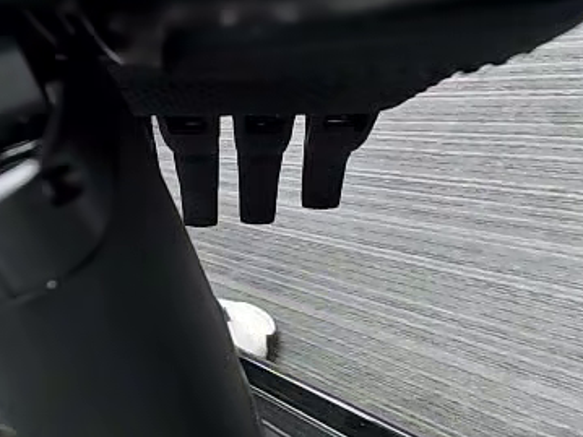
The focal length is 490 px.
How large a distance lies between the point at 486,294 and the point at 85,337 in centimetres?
61.0

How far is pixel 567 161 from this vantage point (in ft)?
1.989

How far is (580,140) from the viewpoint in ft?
1.989

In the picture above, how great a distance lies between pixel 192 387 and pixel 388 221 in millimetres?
655

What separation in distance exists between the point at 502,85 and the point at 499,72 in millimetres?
19

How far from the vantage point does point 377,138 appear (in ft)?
2.468

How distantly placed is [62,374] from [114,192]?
21 mm

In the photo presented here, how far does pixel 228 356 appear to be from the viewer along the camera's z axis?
7.0 centimetres

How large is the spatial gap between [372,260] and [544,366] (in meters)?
0.234

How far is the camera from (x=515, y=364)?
564 mm

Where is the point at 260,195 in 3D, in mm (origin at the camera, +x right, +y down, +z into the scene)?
(-11, -7, 164)

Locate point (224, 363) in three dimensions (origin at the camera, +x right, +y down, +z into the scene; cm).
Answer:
(-1.0, 2.1, 6.8)

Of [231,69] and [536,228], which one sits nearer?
[231,69]

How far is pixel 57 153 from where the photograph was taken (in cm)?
4.4

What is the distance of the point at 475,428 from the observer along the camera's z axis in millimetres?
563

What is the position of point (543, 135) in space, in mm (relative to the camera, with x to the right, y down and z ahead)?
(294, -96, 629)

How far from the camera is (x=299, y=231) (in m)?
0.773

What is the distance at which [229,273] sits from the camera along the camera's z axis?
2.703 feet

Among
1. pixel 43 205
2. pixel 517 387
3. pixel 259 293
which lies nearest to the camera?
pixel 43 205

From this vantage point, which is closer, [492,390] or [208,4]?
[208,4]

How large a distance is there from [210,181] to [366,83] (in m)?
0.094

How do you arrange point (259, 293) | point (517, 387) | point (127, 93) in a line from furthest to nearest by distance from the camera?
1. point (259, 293)
2. point (517, 387)
3. point (127, 93)

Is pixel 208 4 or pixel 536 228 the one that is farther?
pixel 536 228
